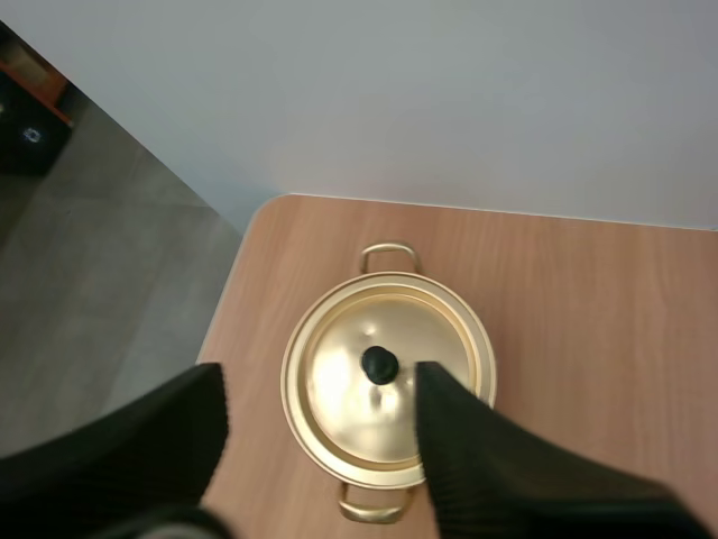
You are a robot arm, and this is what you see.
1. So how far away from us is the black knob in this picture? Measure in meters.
0.323
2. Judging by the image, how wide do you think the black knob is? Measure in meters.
0.028
